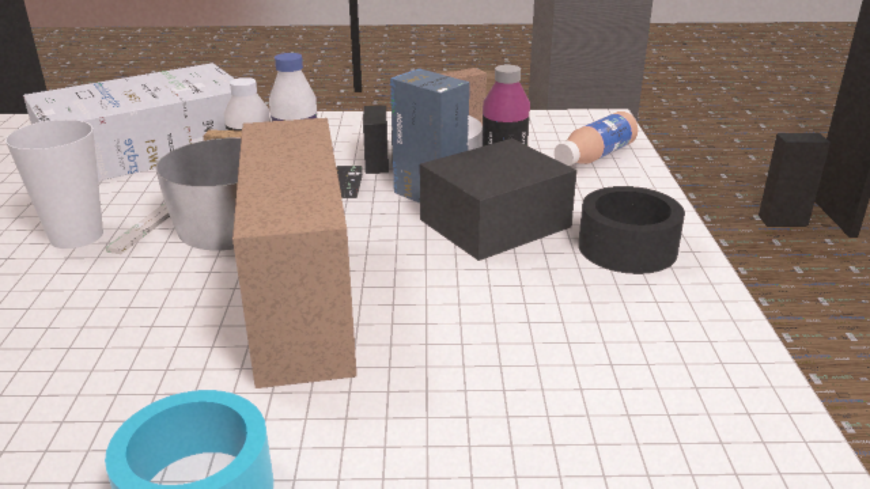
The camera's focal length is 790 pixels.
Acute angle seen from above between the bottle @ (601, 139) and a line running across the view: 45 degrees
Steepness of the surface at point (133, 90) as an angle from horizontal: 0 degrees
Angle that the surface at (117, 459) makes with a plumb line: 90 degrees
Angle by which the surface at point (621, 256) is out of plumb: 0 degrees
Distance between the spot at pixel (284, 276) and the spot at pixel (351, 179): 0.371 meters
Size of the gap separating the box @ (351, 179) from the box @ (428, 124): 0.042 meters
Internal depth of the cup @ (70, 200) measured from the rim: 0.115 meters
